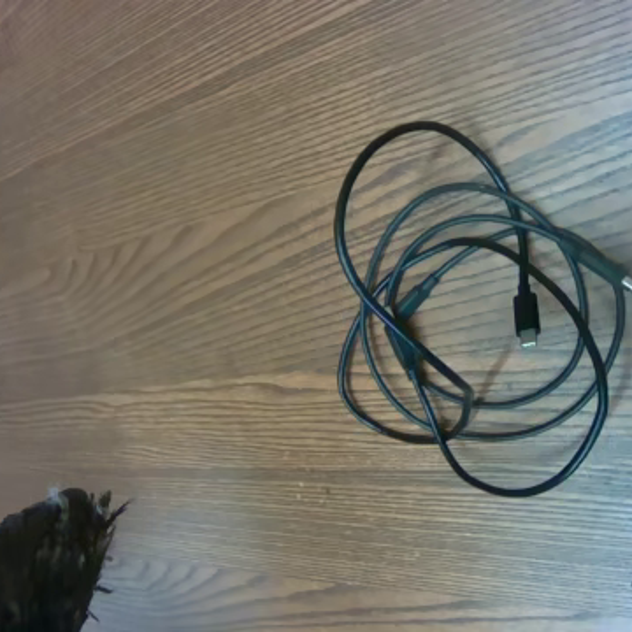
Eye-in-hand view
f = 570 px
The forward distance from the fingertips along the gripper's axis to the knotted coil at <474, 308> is 23cm.
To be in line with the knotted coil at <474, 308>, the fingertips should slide 5cm to the right.
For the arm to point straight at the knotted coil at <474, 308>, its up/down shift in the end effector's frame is 6cm down.
